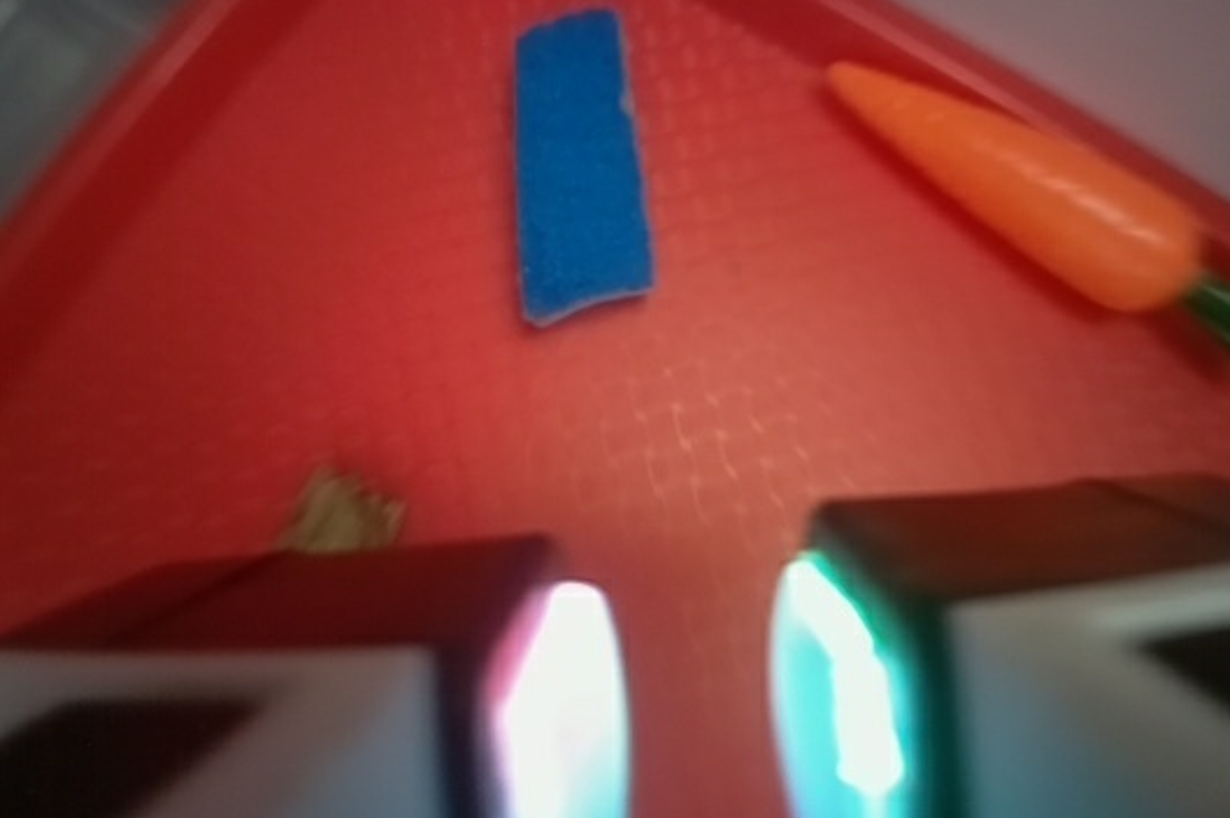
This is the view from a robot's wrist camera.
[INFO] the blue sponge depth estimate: 177 millimetres
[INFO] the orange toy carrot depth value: 174 millimetres
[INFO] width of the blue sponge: 28 millimetres
